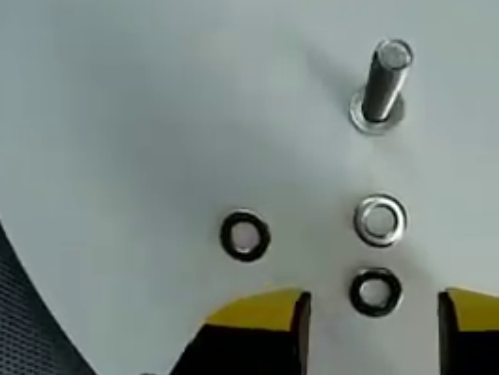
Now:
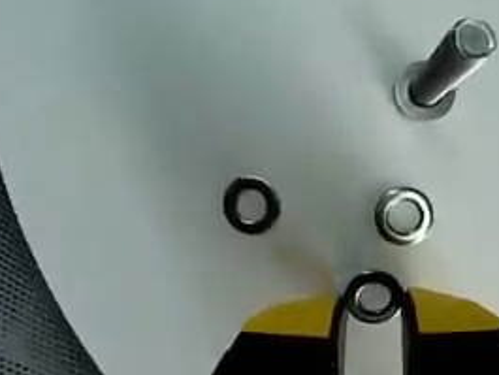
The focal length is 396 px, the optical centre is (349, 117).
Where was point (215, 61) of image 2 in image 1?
[190, 116]
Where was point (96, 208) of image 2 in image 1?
[107, 265]
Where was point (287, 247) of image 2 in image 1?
[283, 267]
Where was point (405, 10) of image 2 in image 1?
[346, 41]
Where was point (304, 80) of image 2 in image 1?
[269, 118]
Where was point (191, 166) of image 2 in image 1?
[185, 212]
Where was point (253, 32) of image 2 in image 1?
[218, 85]
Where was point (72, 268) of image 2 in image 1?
[93, 325]
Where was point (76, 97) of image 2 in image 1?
[71, 168]
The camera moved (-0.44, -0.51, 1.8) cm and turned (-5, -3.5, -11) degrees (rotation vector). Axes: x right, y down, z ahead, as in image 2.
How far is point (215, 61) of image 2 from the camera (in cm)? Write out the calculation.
Match in image 1: (190, 116)
Lens distortion: too large to triangulate
Depth by eye ≈ 13.6 cm
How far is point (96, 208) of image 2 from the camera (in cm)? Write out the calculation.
Match in image 1: (107, 265)
Lens distortion: too large to triangulate
Depth by eye ≈ 12.9 cm
